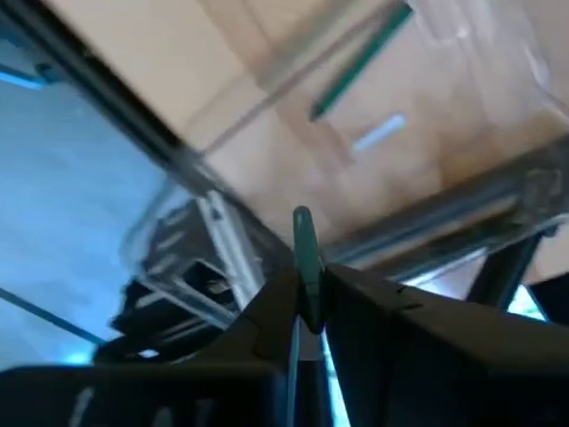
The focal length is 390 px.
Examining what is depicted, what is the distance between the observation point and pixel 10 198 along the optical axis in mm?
1287

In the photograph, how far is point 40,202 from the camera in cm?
131.0

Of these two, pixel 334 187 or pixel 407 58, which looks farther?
pixel 334 187

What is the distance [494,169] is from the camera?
0.307 metres

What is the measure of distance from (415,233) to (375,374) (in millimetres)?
286

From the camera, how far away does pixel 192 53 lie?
0.239 metres

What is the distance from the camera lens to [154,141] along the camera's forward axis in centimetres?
27.7

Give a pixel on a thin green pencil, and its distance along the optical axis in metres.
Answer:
(305, 254), 0.101 metres

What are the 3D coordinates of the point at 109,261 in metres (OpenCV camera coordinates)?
(-0.714, 0.196, 1.560)

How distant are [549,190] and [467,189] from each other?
0.062 m

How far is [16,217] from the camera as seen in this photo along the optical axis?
135.0 cm

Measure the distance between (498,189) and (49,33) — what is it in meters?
0.336

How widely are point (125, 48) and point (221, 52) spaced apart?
2.34 inches

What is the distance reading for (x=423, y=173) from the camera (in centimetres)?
30.9

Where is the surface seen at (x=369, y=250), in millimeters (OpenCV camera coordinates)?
(78, 34, 357)

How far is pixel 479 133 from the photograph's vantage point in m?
0.284

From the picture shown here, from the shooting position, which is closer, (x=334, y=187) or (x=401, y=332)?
(x=401, y=332)
